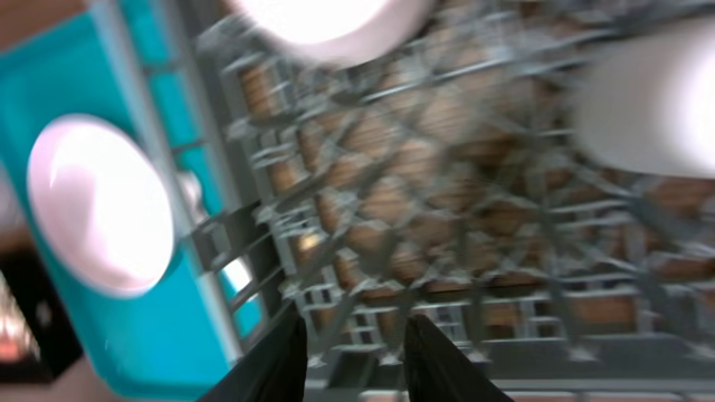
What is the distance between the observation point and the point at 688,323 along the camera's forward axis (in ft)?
0.767

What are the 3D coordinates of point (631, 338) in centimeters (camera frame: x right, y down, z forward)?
(19.1, 9.6, 24.7)

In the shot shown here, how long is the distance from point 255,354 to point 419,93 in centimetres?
22.0

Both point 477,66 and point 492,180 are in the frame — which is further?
point 492,180

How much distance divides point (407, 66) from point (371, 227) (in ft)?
0.413

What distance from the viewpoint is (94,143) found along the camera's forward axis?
0.354 meters

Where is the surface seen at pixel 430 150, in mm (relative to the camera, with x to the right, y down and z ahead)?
(57, -36, 267)

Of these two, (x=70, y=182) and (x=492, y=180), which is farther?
(x=70, y=182)

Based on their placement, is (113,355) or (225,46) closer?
(225,46)

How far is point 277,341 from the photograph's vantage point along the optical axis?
75mm

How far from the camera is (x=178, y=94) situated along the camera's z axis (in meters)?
0.317

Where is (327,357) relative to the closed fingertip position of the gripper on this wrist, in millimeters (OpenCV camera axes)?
(-22, 104, 222)

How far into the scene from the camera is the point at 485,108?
24.2 centimetres

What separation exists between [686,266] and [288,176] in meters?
0.287

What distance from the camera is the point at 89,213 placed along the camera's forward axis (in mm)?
391

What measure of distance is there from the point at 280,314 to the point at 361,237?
9.2cm

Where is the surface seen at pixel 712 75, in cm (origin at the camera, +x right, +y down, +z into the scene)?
(18.3, -6.3, 18.4)

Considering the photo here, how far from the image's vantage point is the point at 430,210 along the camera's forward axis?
0.910ft

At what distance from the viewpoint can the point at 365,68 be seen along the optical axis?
0.252 m

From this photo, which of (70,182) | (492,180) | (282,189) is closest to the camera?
(492,180)

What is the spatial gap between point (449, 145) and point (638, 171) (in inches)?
4.48

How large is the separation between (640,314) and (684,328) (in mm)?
23

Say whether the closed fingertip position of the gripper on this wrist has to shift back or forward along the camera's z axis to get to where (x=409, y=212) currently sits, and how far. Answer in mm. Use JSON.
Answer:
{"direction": "forward", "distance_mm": 188}

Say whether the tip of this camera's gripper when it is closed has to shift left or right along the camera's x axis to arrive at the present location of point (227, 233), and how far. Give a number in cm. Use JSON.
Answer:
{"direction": "left", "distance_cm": 8.9}

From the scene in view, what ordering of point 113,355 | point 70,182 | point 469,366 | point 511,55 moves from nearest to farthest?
point 469,366
point 511,55
point 70,182
point 113,355

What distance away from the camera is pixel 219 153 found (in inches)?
10.18

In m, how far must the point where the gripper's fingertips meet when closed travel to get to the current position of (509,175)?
0.194
